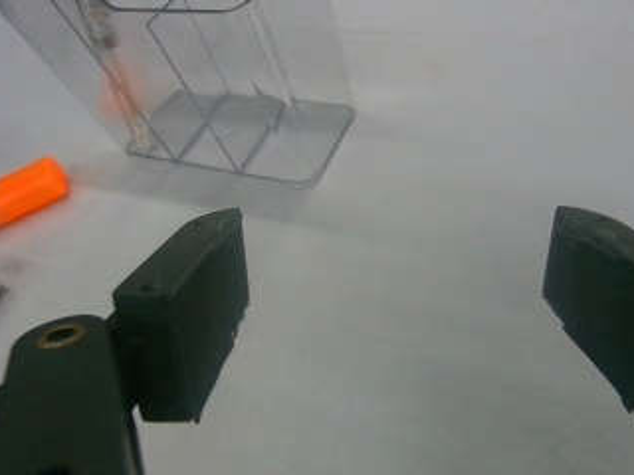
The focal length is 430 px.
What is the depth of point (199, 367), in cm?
7.6
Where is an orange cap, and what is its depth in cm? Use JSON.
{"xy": [32, 187], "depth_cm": 22.1}
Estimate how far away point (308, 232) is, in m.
0.191
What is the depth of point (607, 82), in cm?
21.3
